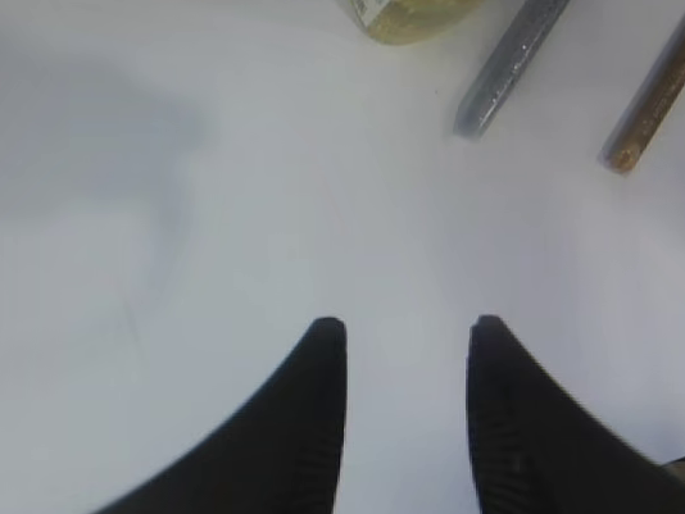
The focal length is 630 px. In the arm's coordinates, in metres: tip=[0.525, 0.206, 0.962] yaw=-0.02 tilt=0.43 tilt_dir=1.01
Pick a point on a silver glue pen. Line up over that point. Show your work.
Silver glue pen: pixel (545, 4)
Spot straight below the gripper: (313, 257)
Error right in the picture ≈ 0.119 m
Error up in the picture ≈ 0.130 m
Picture right, in the arm's axes = (cos(yaw), sin(yaw)) = (cos(-0.02), sin(-0.02)) = (1.000, -0.020)
Picture up, in the arm's axes = (-sin(yaw), cos(yaw)) = (0.020, 1.000)
Move = error right × picture right + error up × picture up = 0.119 × (1.000, -0.020) + 0.130 × (0.020, 1.000) = (0.122, 0.128) m
New position = tip + move = (0.525, 0.206) + (0.122, 0.128) = (0.647, 0.334) m
Distance to move = √(0.122² + 0.128²) = 0.177 m
Lined up to begin with (within 0.02 m)? 0.177 ≥ 0.02, so no
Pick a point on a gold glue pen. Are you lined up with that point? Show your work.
Gold glue pen: pixel (668, 83)
Spot straight below the gripper: (313, 257)
Error right in the picture ≈ 0.193 m
Error up in the picture ≈ 0.093 m
Picture right, in the arm's axes = (cos(yaw), sin(yaw)) = (cos(-0.02), sin(-0.02)) = (1.000, -0.020)
Picture up, in the arm's axes = (-sin(yaw), cos(yaw)) = (0.020, 1.000)
Move = error right × picture right + error up × picture up = 0.193 × (1.000, -0.020) + 0.093 × (0.020, 1.000) = (0.195, 0.089) m
New position = tip + move = (0.525, 0.206) + (0.195, 0.089) = (0.720, 0.295) m
Distance to move = √(0.195² + 0.089²) = 0.214 m
Lined up (within 0.02 m)? 0.214 ≥ 0.02, so no
